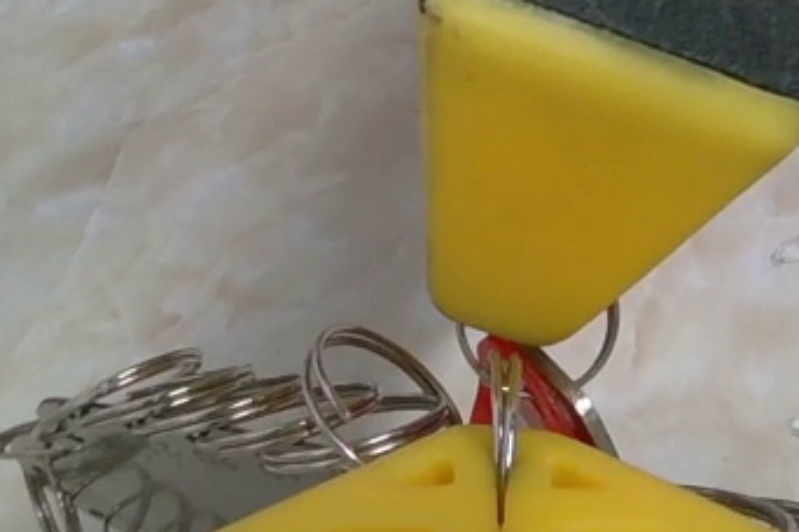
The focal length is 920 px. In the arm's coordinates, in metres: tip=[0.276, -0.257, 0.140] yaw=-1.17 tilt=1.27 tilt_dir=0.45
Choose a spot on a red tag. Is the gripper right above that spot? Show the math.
Red tag: pixel (543, 397)
Spot straight below the gripper: below the image
Error right in the image: about 0.004 m
Error up in the image: about 0.010 m
Image right, in the arm's axes = (cos(yaw), sin(yaw)) = (cos(-1.17), sin(-1.17)) = (0.390, -0.921)
Image up, in the arm's axes = (-sin(yaw), cos(yaw)) = (0.921, 0.390)
Move = error right * image right + error up * image up = 0.004 * (0.390, -0.921) + 0.010 * (0.921, 0.390) = (0.011, 0.000) m
Target = tip + move = (0.276, -0.257) + (0.011, 0.000) = (0.287, -0.257) m
Length of the move = sqrt(0.011^2 + 0.000^2) = 0.011 m
Lined up (within 0.02 m)? 0.011 < 0.02, so yes
